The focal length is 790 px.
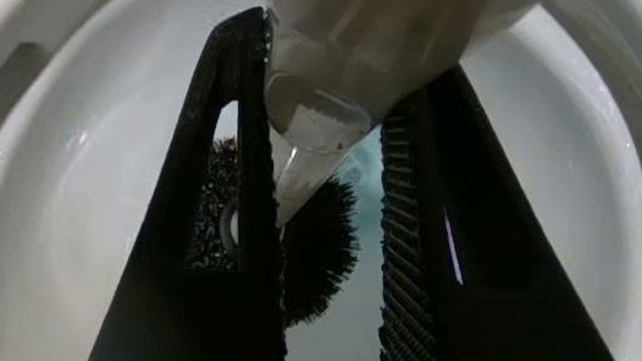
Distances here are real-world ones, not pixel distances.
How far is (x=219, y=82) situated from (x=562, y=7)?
9.40 inches

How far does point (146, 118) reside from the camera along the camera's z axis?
397 millimetres

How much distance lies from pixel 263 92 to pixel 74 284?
322 millimetres

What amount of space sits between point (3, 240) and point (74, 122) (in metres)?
0.063

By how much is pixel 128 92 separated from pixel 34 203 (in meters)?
0.069

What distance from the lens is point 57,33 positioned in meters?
0.323

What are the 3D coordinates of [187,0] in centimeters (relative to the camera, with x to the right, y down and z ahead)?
(-6.3, -8.4, 36.0)

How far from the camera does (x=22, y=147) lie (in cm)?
34.8

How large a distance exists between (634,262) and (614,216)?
20mm

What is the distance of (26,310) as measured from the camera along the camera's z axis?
38.0cm

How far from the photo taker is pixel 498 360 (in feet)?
0.259

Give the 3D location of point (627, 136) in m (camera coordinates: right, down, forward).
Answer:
(0.125, -0.019, 0.339)

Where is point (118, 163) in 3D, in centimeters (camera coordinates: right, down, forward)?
(-10.4, -0.9, 39.8)

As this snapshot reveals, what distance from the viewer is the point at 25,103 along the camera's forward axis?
0.339 m

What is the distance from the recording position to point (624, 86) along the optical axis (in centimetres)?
32.2

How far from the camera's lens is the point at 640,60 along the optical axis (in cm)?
29.4

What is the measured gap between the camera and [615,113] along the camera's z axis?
0.338 metres
